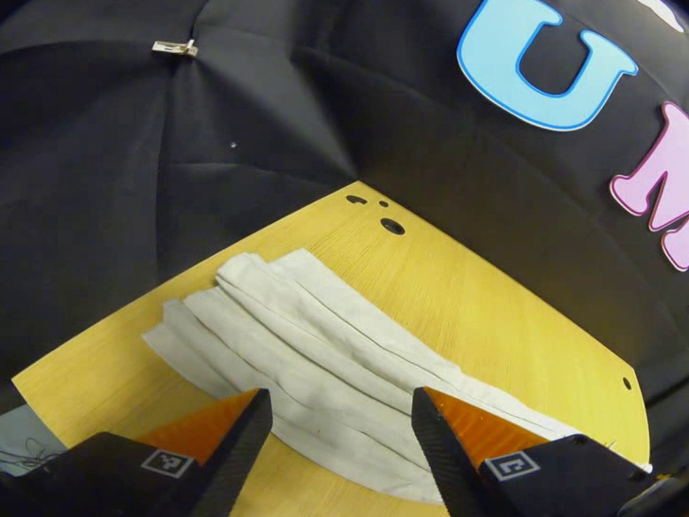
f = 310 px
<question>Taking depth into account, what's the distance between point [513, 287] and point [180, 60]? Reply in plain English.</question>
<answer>Best guess: 96.9 cm.</answer>
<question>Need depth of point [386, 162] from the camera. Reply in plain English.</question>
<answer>It's roughly 64.6 cm from the lens.</answer>
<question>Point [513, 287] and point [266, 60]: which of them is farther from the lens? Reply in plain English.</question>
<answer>That's point [513, 287].</answer>
